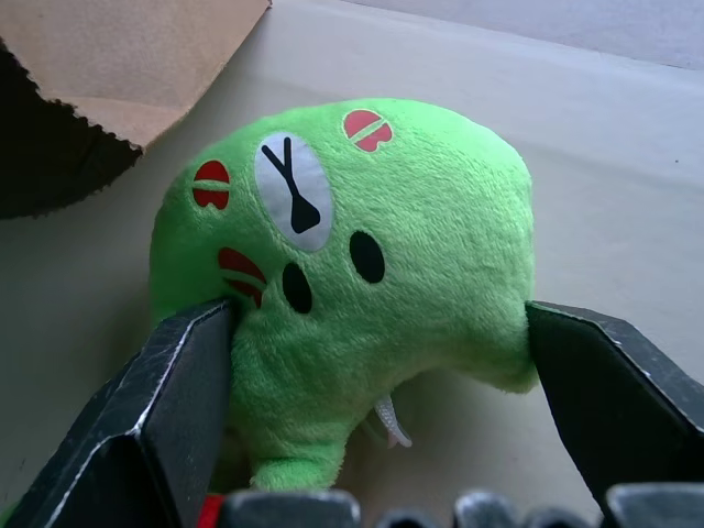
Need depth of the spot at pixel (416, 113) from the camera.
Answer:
4.0 inches
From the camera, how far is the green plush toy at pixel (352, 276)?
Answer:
3.4 inches
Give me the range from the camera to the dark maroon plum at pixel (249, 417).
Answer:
no dark maroon plum in view
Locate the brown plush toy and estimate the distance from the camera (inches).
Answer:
not in this picture
